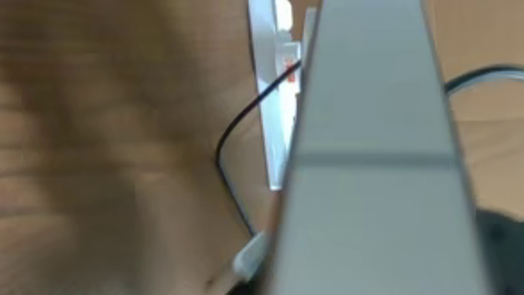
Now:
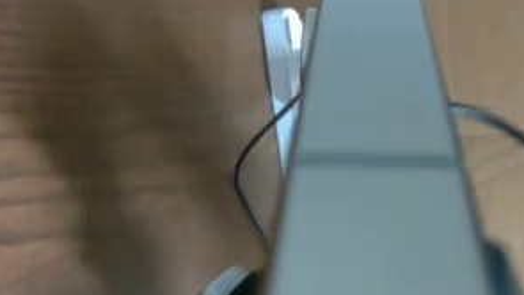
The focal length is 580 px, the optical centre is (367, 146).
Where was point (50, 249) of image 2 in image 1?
[24, 225]
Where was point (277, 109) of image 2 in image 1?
[262, 89]
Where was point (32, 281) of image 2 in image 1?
[5, 258]
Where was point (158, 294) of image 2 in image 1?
[136, 273]
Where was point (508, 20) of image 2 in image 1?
[497, 7]
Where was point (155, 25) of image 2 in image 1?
out of view
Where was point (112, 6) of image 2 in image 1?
out of view
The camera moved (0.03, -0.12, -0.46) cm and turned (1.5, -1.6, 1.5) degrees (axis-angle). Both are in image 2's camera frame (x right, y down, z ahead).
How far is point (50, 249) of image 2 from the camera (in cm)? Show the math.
In image 1: (24, 225)
Lens distortion: small
Without the rotation = (24, 225) rotated by (-1.5, 1.6, -1.5) degrees = (47, 248)
Shift in x = 47 − 50 = -3 px, too small to triangulate
Estimated depth ≈ 27.4 cm
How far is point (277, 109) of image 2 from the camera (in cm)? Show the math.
In image 1: (262, 89)
Lens distortion: small
Without the rotation = (262, 89) rotated by (-1.5, 1.6, -1.5) degrees = (278, 107)
Shift in y = 107 − 109 = -2 px, too small to triangulate
Estimated depth ≈ 59.8 cm
